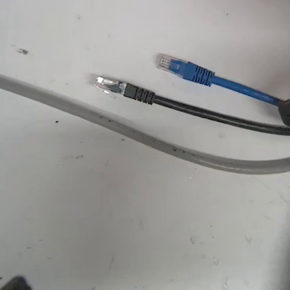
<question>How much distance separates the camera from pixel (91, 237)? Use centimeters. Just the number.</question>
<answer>21.9</answer>
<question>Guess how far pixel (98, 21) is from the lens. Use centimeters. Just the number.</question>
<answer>27.5</answer>
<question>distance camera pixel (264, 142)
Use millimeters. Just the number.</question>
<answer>252</answer>
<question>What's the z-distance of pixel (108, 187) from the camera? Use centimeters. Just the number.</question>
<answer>22.9</answer>
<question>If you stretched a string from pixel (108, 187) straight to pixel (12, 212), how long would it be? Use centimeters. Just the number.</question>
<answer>5.6</answer>
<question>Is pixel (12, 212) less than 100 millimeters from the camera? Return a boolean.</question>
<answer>False</answer>
